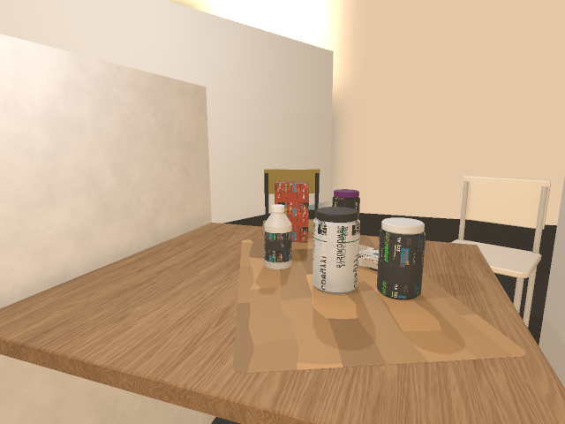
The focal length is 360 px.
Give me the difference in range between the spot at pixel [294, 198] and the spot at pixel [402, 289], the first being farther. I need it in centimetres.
35.2cm
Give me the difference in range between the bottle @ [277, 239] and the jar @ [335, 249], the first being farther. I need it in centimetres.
13.9cm
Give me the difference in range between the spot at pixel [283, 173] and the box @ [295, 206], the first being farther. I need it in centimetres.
168.6cm
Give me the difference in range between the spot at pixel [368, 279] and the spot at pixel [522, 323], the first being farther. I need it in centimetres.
17.8cm
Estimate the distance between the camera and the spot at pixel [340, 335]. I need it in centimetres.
52.7cm
